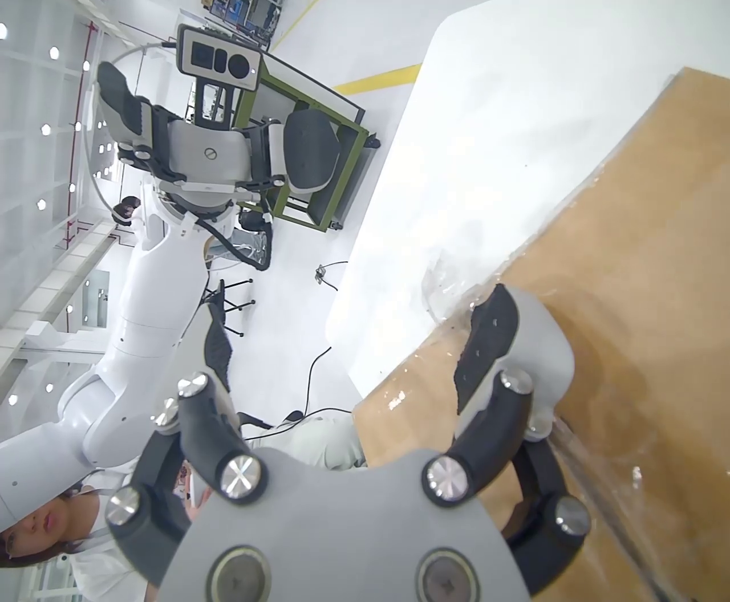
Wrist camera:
Which one is more distant from the lens: the point at <412, 295> or the point at <207, 353>?
Answer: point at <412, 295>
In this photo, does the point at <194, 382> lie less than 10 centimeters from the point the shot was taken from? Write 1 for yes and 0 for no.
Answer: 1
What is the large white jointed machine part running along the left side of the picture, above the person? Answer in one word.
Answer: Arm
I need to know: is the point at <438, 241> nearer the camera than the point at <288, 423> is? Write 1 for yes and 0 for no.
Answer: 1
Does the green-framed cart at <343, 179> lie farther from the camera than the point at <366, 422>? Write 1 for yes and 0 for no.
Answer: 1
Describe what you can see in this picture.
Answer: Your open gripper is in front of a white surface with brown, cardboard-like material and clear plastic on it, while another white robot arm with a gripper, a green-framed cart and a person are visible to the left.
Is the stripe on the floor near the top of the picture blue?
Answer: No, the stripe on the floor is yellow.
